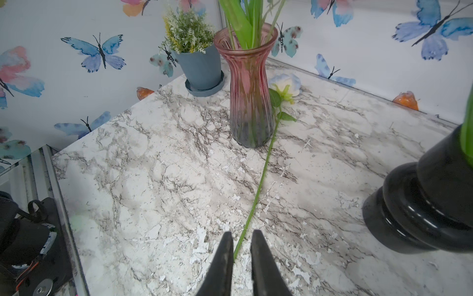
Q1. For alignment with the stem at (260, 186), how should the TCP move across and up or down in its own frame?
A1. right by 4.3 centimeters, down by 12.6 centimeters

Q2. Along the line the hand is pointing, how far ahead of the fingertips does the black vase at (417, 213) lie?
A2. 8.0 centimeters

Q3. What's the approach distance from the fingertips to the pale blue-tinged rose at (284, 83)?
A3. 40.3 centimeters

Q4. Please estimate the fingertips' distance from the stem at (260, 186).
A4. 24.2 centimeters

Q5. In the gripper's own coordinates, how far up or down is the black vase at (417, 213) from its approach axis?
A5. down by 6.3 centimeters

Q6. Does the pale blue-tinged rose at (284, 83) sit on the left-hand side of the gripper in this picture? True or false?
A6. false

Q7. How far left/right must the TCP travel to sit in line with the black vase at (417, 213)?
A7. right by 21.0 centimeters

